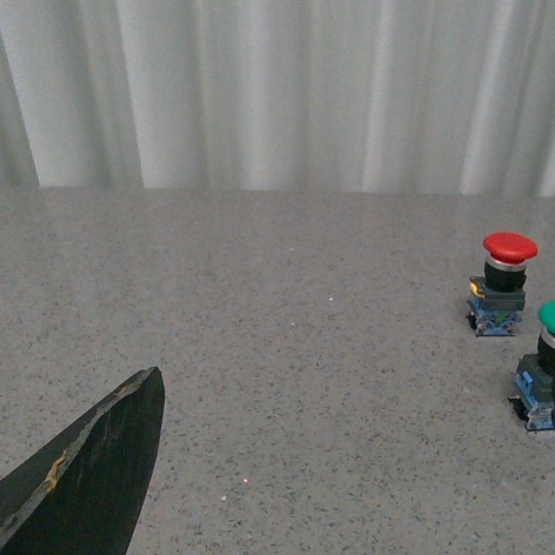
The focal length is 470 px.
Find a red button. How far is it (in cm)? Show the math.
Pixel: (509, 248)
Edge pixels: (485, 248), (536, 248)
Size in pixels = 536 - 485 = 51 px
Actual size ≈ 3.6 cm
Depth = focal length × actual size / size in pixels = 470 × 3.6 / 51 = 33.2 cm
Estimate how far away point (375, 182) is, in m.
0.666
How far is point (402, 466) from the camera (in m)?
0.266
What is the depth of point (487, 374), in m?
0.334
